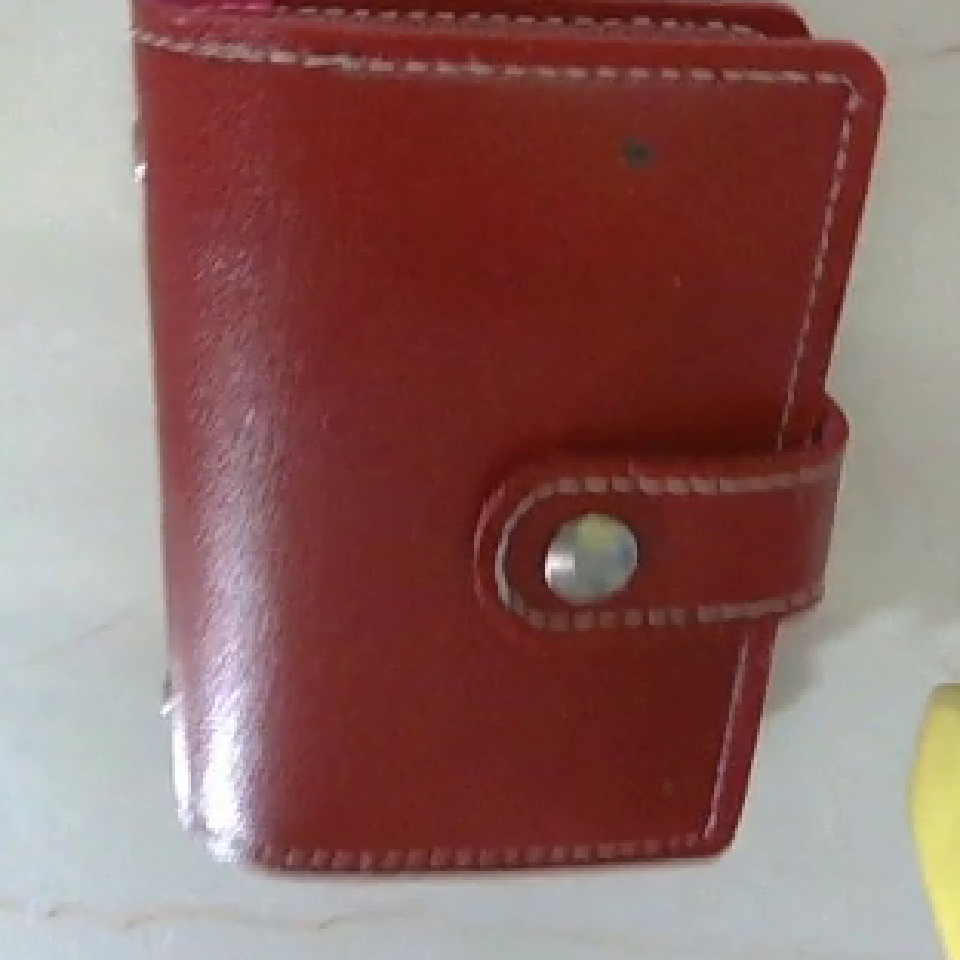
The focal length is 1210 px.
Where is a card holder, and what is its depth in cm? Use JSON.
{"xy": [500, 256], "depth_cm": 11.6}
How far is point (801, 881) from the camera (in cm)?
17.0
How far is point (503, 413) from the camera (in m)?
0.121
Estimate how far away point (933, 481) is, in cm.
14.5
